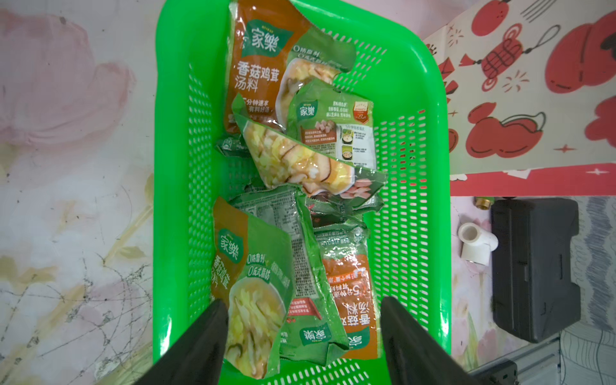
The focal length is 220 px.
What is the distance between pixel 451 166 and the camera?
246 millimetres

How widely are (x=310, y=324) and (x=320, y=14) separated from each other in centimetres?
24.2

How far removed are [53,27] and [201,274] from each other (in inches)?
9.28

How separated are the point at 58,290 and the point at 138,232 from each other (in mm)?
69

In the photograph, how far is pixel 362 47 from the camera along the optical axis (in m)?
0.214

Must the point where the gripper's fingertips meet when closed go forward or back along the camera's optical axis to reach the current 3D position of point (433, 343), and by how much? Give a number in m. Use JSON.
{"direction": "back", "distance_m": 0.027}

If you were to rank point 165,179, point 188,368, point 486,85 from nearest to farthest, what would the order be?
point 188,368 → point 165,179 → point 486,85

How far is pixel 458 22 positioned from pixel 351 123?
0.199 meters

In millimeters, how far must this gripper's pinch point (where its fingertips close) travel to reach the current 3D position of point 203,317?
41

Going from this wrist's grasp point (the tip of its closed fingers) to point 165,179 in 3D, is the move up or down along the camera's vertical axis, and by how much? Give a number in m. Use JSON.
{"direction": "up", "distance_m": 0.055}

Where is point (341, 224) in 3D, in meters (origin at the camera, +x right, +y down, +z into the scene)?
(0.033, 0.030, 0.192)

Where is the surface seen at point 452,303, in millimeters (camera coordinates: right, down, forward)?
(260, 189, 376)

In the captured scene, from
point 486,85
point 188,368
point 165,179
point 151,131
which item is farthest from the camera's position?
point 486,85

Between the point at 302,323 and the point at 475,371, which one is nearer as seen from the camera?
the point at 302,323

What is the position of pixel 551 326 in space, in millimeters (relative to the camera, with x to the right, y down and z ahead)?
(437, 231, 380)

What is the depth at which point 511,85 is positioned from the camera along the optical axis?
8.39 inches

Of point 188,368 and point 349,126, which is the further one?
point 349,126

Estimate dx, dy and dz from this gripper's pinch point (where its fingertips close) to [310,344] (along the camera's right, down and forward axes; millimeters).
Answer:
(5, 75, 88)

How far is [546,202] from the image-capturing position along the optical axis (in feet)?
1.268

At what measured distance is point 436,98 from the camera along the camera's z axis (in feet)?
0.753

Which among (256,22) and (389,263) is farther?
(389,263)

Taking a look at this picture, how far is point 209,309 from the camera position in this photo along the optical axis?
0.085m

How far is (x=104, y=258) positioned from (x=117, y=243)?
0.015 meters

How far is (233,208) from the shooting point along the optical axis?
188 mm

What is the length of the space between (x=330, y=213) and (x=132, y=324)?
21.0cm

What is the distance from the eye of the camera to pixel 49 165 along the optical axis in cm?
18.2

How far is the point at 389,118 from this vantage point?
0.901 ft
